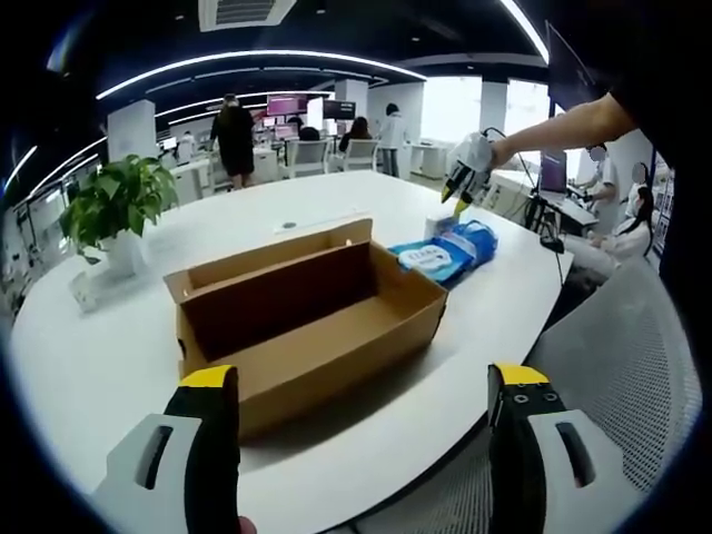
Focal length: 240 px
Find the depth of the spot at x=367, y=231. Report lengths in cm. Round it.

37 cm

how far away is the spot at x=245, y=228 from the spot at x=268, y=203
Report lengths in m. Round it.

0.22 m

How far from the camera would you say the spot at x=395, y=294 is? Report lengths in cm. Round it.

34 cm

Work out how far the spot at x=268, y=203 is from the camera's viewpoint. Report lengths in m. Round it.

0.78 m

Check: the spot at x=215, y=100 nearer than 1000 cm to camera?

yes

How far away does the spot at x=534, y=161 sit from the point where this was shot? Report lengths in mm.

3451 mm

